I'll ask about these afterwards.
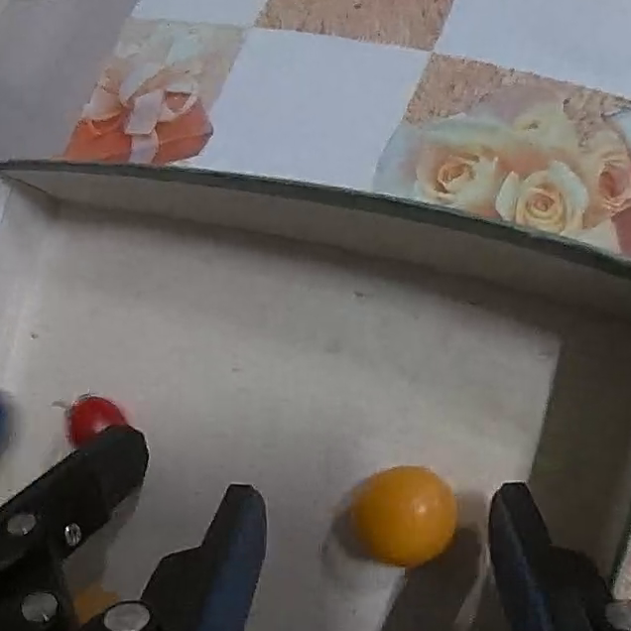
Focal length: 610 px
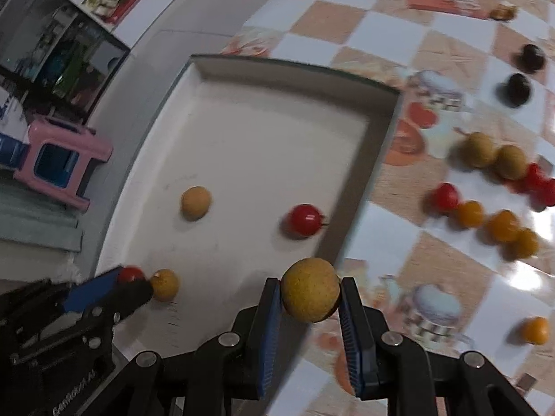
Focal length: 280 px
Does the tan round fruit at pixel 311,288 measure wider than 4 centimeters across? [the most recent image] No.
